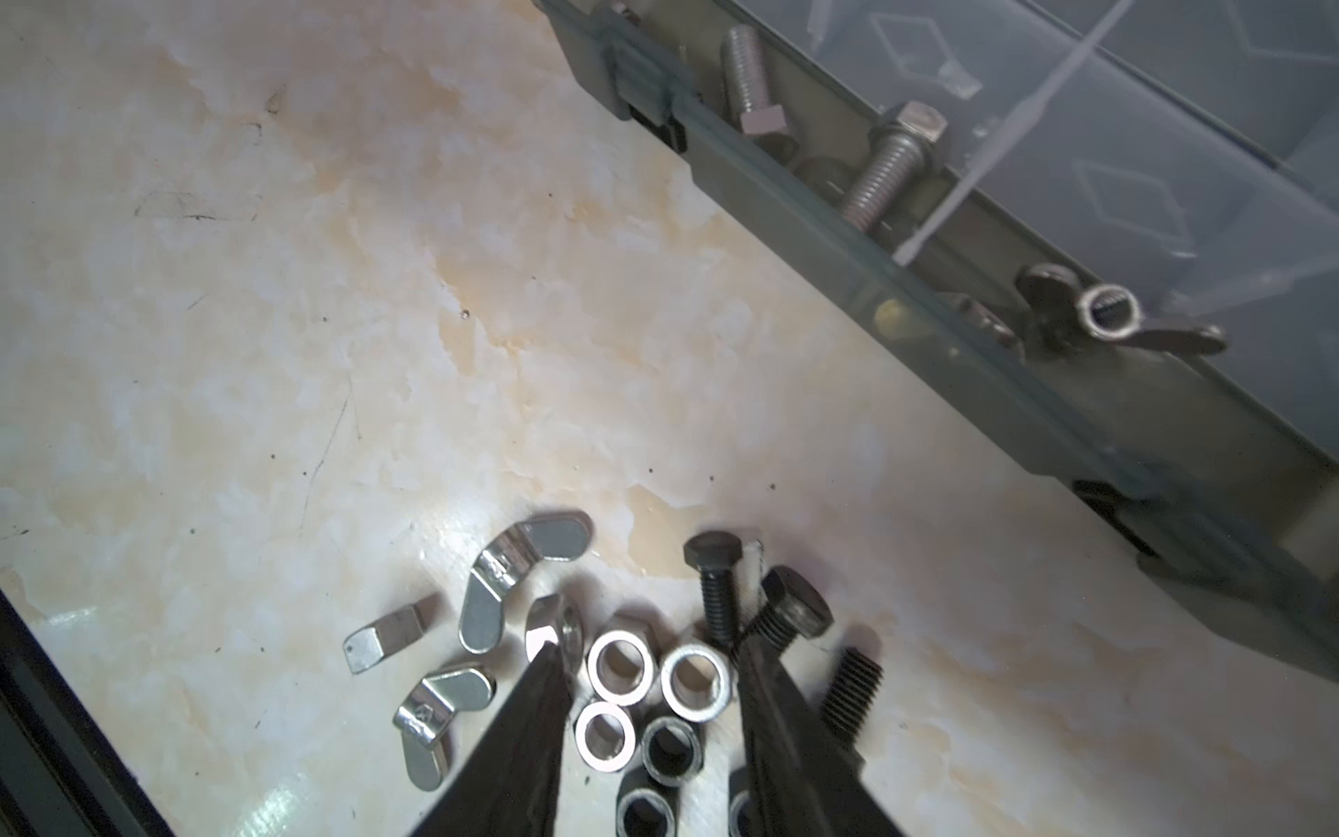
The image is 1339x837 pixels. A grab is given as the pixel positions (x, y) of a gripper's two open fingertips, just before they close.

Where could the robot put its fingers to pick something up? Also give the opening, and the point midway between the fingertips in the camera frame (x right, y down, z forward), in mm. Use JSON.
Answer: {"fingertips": [[388, 581], [421, 673]], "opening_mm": 35, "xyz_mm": [-95, 82, 180]}

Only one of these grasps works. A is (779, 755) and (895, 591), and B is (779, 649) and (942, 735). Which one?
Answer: A

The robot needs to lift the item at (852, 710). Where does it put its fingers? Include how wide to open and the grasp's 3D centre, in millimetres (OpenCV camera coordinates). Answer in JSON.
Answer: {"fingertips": [[824, 770], [873, 598]], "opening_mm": 55, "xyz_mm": [66, 90, 157]}

